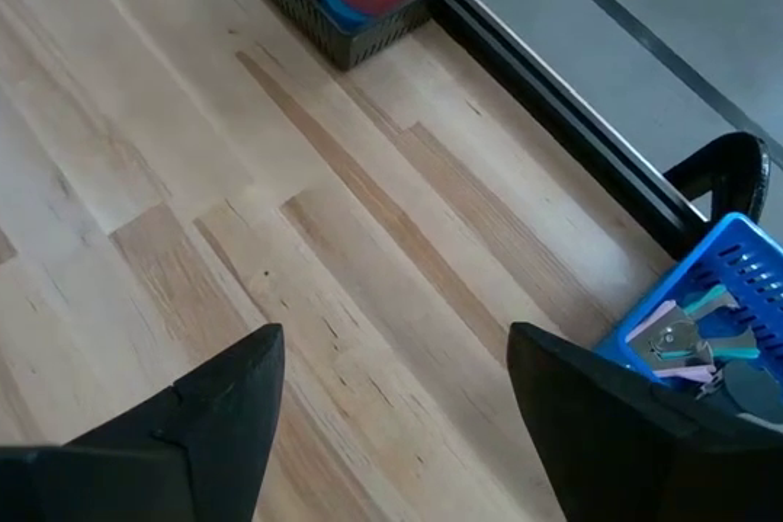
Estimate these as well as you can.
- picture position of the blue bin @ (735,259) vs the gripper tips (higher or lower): Higher.
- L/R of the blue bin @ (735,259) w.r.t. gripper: Right.
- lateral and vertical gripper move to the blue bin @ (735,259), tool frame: 204mm right / 37mm down.
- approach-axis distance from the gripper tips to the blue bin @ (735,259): 153mm.
